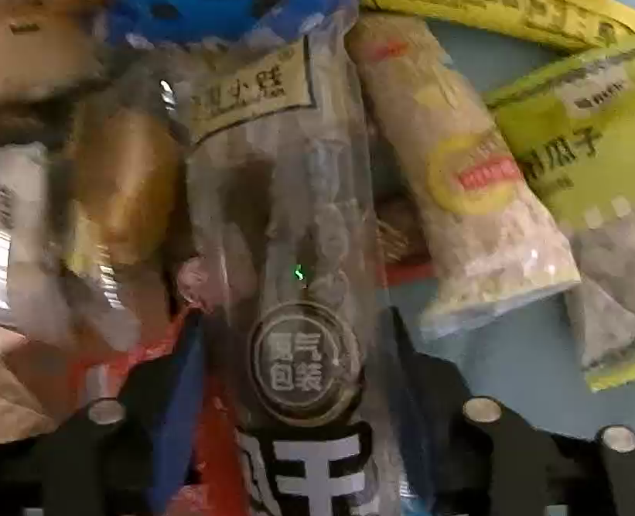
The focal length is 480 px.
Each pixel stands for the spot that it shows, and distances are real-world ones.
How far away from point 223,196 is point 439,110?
60mm

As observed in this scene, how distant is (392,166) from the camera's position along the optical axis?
13.7 centimetres

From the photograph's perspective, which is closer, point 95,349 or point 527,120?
point 527,120

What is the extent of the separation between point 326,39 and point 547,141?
0.076 m

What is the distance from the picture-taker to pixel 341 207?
0.321 feet

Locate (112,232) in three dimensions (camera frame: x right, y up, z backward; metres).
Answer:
(-0.063, 0.007, -0.137)

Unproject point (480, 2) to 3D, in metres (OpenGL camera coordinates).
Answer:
(0.053, 0.080, -0.130)

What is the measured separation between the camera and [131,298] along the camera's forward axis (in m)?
0.141

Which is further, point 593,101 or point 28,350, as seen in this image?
point 28,350

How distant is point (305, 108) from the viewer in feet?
0.318

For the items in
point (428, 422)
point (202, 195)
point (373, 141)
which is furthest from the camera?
point (373, 141)

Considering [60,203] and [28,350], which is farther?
[28,350]

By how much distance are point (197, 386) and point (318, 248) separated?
1.59 inches

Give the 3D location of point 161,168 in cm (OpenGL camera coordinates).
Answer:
(-5.0, 2.8, -14.3)

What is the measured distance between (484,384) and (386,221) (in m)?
0.058

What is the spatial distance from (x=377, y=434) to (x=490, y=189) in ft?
0.198

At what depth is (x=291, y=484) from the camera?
96 mm

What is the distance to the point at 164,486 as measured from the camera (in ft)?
0.238

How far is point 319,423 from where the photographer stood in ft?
0.310

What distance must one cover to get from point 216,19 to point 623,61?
12.7cm

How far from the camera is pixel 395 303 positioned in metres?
0.143

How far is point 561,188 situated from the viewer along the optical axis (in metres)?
0.126

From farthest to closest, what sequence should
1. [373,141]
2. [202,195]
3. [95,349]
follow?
[95,349], [373,141], [202,195]
